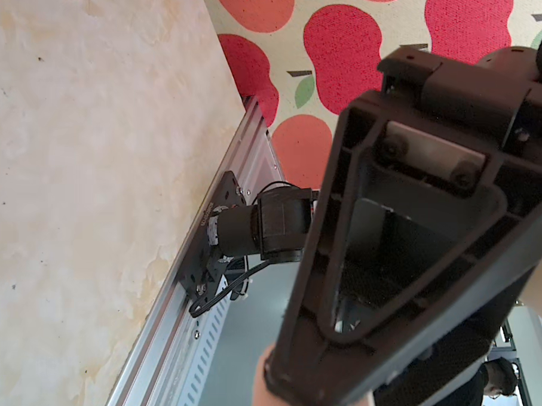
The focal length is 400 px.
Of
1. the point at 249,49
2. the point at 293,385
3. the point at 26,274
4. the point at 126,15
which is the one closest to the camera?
the point at 293,385

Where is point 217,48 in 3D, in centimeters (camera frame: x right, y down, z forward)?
(-7.9, -22.6, 64.4)

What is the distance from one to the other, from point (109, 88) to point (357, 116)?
0.346 meters

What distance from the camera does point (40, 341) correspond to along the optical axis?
31.0 centimetres

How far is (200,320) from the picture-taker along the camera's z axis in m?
0.501

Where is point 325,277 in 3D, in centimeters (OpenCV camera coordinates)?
(1.4, 1.7, 9.5)

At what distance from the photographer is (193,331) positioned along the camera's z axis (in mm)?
488

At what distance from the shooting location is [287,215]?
47.4 centimetres

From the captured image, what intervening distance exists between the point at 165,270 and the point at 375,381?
397 millimetres

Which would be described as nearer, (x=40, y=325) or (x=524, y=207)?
(x=524, y=207)

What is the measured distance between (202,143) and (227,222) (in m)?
0.117

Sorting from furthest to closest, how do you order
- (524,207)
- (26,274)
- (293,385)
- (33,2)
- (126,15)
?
(126,15) → (33,2) → (26,274) → (524,207) → (293,385)

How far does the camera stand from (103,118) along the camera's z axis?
0.399m

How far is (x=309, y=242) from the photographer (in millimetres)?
102

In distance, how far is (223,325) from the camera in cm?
55.4

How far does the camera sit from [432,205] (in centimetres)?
11.6

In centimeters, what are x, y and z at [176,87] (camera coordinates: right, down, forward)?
(-11.5, -13.6, 52.5)

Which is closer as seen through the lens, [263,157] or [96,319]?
[96,319]

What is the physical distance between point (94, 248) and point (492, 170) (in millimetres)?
339

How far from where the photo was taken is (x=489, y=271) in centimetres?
9.2

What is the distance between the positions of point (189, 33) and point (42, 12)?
243 millimetres

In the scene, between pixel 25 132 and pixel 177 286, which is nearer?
pixel 25 132

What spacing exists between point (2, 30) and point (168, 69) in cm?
21.0
